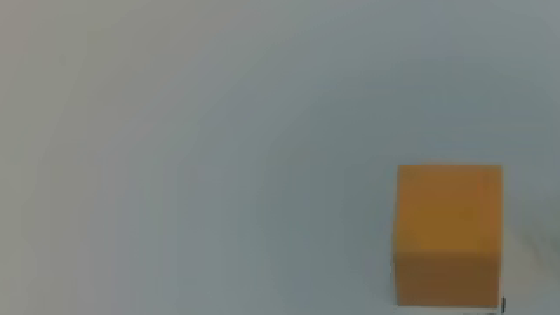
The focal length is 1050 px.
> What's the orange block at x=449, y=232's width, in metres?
0.039
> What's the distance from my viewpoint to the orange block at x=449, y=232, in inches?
15.1
